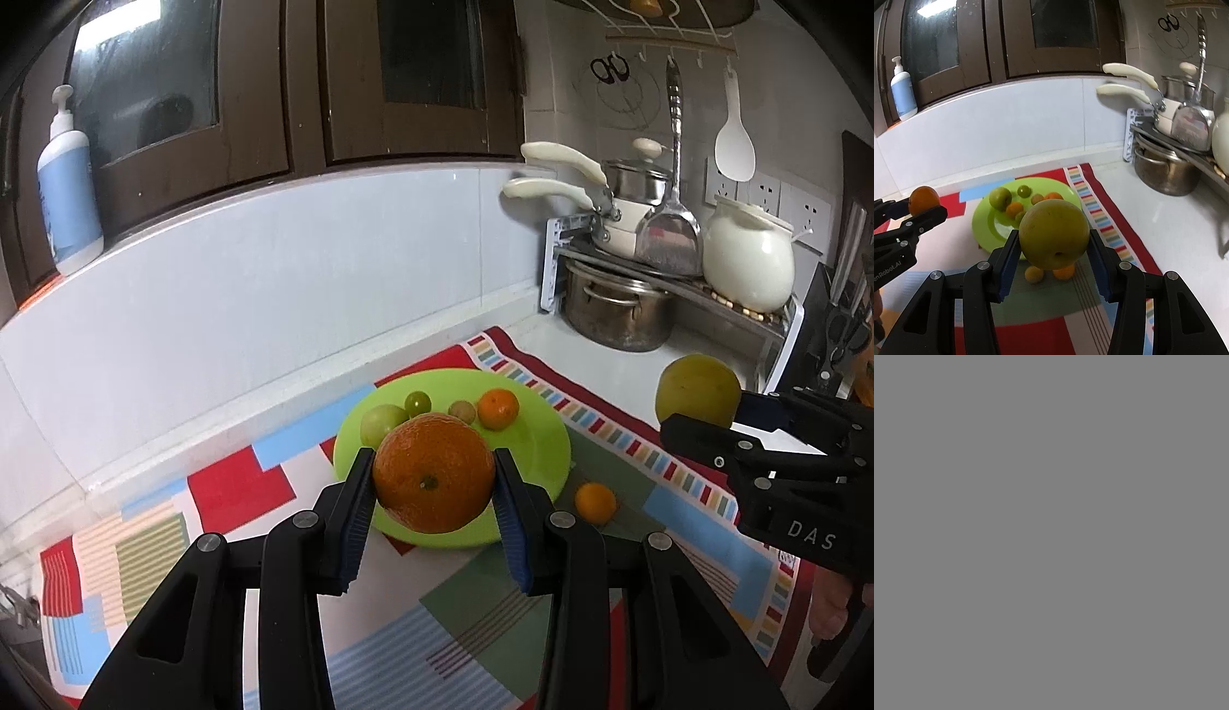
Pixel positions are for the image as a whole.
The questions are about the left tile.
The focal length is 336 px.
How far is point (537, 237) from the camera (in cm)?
50.1
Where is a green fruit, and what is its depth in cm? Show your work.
Position in the image: (379, 424)
Edge pixels: (360, 440), (396, 405)
Size in the image = √((396 - 360)² + (440 - 405)²) = 50 px
Real size ≈ 4.6 cm
Depth = focal length · real size / size in the image = 336 · 4.6 / 50 = 30.9 cm
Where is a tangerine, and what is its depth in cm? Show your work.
Position in the image: (499, 407)
Edge pixels: (482, 394), (512, 424)
Size in the image = √((512 - 482)² + (424 - 394)²) = 42 px
Real size ≈ 4.1 cm
Depth = focal length · real size / size in the image = 336 · 4.1 / 42 = 32.8 cm
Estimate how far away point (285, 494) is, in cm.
27.9
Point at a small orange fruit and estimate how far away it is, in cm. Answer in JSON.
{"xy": [596, 503], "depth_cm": 22.9}
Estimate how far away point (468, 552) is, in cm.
23.0
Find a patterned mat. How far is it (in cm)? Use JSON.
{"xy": [234, 492], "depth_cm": 27.4}
